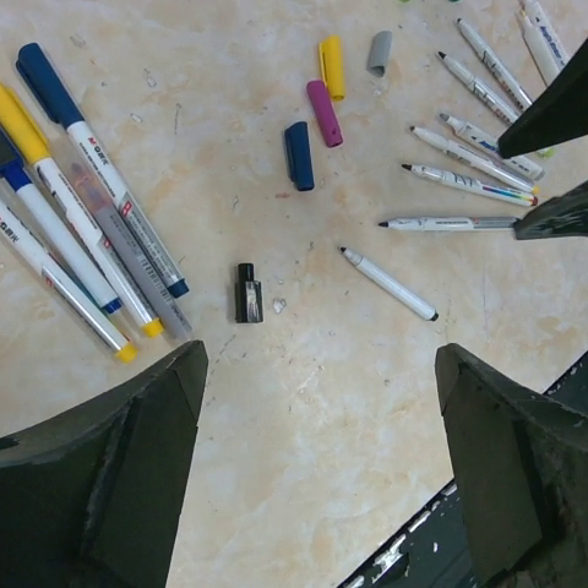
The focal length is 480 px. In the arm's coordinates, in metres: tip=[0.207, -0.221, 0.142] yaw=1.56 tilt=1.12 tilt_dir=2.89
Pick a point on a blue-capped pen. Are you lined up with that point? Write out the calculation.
Blue-capped pen: pixel (34, 66)
Going straight down, the gripper lands at: (220, 371)
Offset right in the image ≈ -0.104 m
Offset up in the image ≈ 0.142 m
Image right, in the arm's axes = (cos(yaw), sin(yaw)) = (cos(1.56), sin(1.56)) = (0.011, 1.000)
Image up, in the arm's axes = (-sin(yaw), cos(yaw)) = (-1.000, 0.011)
Move = offset right × image right + offset up × image up = -0.104 × (0.011, 1.000) + 0.142 × (-1.000, 0.011) = (-0.143, -0.102) m
Goal = tip + move = (0.207, -0.221) + (-0.143, -0.102) = (0.064, -0.323) m
Length of the move = √((-0.143)² + (-0.102)²) = 0.176 m
Lined up (within 0.02 m)? 0.176 ≥ 0.02, so no
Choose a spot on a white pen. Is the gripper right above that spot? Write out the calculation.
White pen: pixel (366, 268)
Going straight down, the gripper lands at: (220, 371)
Offset right in the image ≈ 0.089 m
Offset up in the image ≈ 0.066 m
Image right, in the arm's axes = (cos(yaw), sin(yaw)) = (cos(1.56), sin(1.56)) = (0.011, 1.000)
Image up, in the arm's axes = (-sin(yaw), cos(yaw)) = (-1.000, 0.011)
Move = offset right × image right + offset up × image up = 0.089 × (0.011, 1.000) + 0.066 × (-1.000, 0.011) = (-0.065, 0.090) m
Goal = tip + move = (0.207, -0.221) + (-0.065, 0.090) = (0.142, -0.131) m
Length of the move = √((-0.065)² + 0.090²) = 0.111 m
Lined up (within 0.02 m)? 0.111 ≥ 0.02, so no
